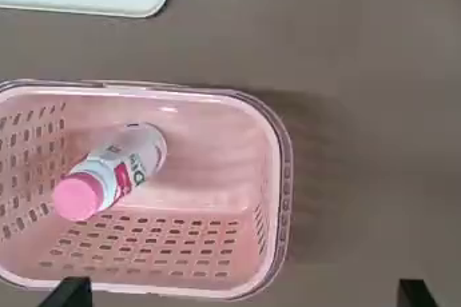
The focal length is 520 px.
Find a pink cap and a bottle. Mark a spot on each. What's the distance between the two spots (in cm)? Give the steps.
Pink cap: pixel (79, 194), depth ≈ 43.3 cm
Bottle: pixel (120, 164), depth ≈ 48.7 cm
Offset across the image ≈ 2.7 cm
Depth offset = 48.7 − 43.3 = 5.4 cm
Total distance = √(offset across the image² + depth offset²) = √(2.7² + 5.4²) = 6.0 cm
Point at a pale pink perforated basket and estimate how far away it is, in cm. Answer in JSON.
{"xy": [201, 231], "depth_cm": 60.6}
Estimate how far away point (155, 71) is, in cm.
62.4
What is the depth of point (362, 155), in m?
0.637
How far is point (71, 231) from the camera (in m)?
0.587
